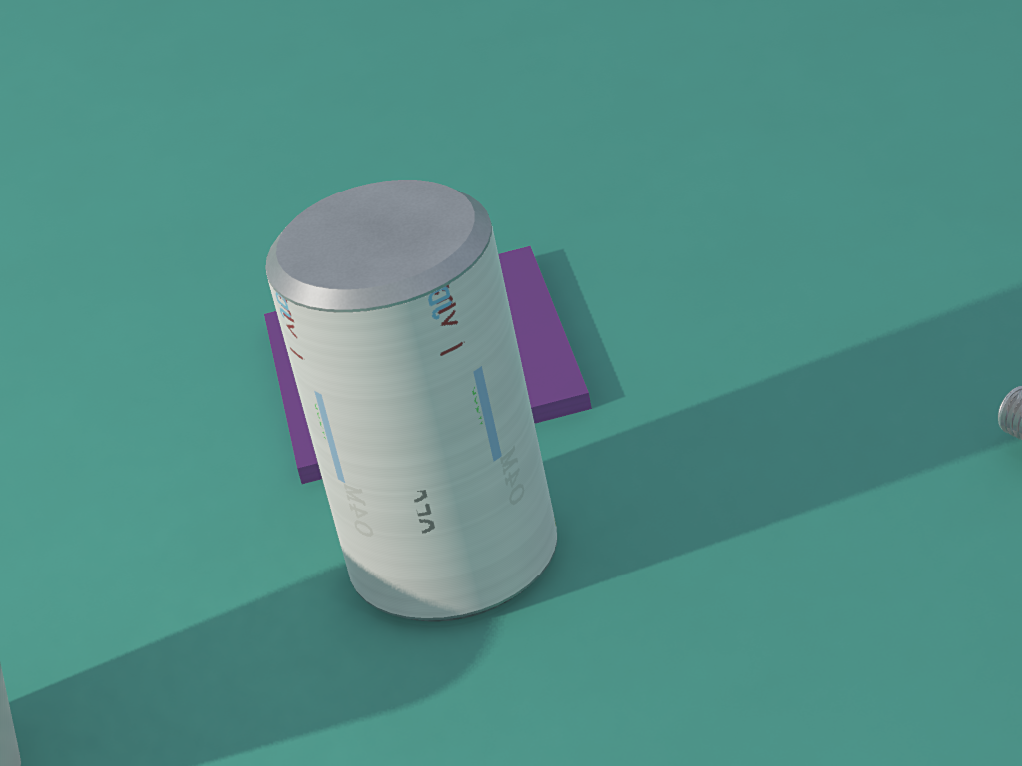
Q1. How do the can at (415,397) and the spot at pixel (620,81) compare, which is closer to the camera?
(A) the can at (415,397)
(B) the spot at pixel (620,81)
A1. (A) the can at (415,397)

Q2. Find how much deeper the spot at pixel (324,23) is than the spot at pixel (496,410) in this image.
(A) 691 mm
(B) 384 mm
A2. (B) 384 mm

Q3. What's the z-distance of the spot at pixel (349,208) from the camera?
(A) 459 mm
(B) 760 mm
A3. (B) 760 mm

